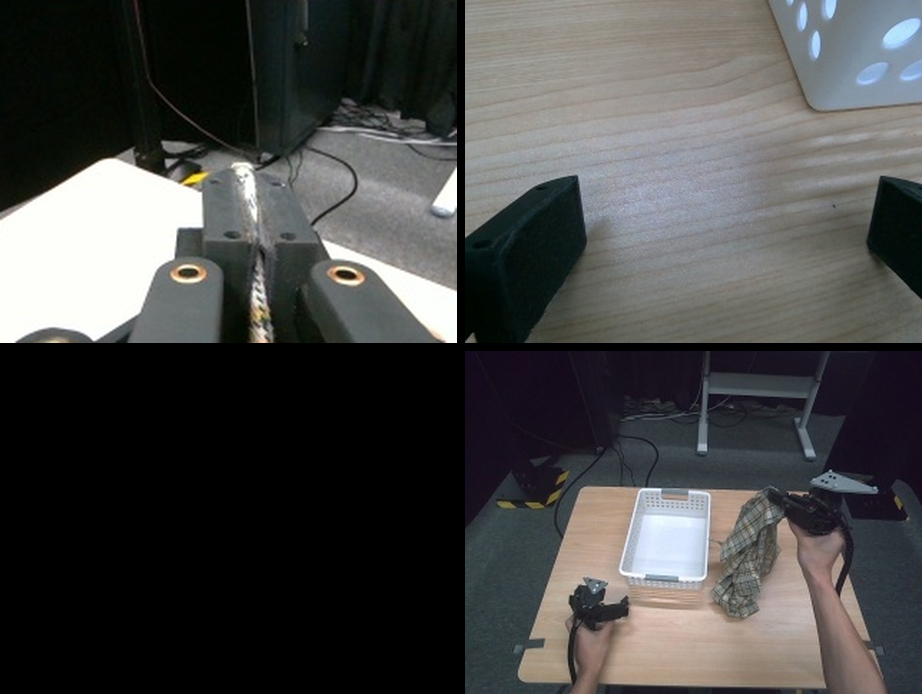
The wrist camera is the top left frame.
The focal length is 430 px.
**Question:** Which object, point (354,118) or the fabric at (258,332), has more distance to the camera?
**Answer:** Point (354,118) sits farther back.

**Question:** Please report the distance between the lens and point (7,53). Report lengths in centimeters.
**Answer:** 126.0cm from the camera.

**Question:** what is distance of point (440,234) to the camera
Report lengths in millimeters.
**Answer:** Its depth is about 1402mm.

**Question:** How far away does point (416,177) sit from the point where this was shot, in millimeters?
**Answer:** Around 1681mm.

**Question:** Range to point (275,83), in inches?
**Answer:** Around 60.1in.

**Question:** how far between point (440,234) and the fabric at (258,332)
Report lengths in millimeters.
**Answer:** Just about 1493mm.

